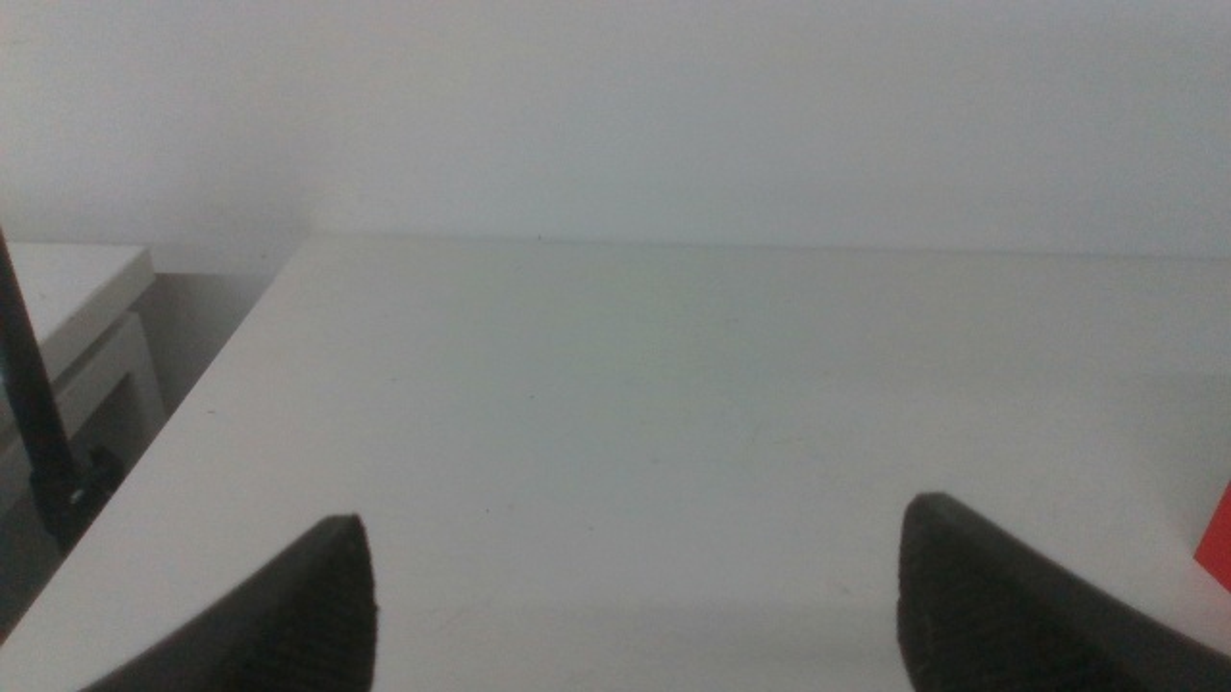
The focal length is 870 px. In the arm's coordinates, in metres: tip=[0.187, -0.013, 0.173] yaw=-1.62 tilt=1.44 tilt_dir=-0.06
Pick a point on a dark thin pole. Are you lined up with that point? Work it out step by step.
Dark thin pole: pixel (39, 402)
Going straight down, the gripper lands: below the picture
Error right in the picture ≈ -0.257 m
Error up in the picture ≈ 0.247 m
Picture right, in the arm's axes = (cos(yaw), sin(yaw)) = (cos(-1.62), sin(-1.62)) = (-0.049, -0.999)
Picture up, in the arm's axes = (-sin(yaw), cos(yaw)) = (0.999, -0.049)
Move = error right × picture right + error up × picture up = -0.257 × (-0.049, -0.999) + 0.247 × (0.999, -0.049) = (0.259, 0.245) m
Goal = tip + move = (0.187, -0.013) + (0.259, 0.245) = (0.446, 0.232) m
Length of the move = √(0.259² + 0.245²) = 0.357 m
Lined up (within 0.02 m)? 0.357 ≥ 0.02, so no
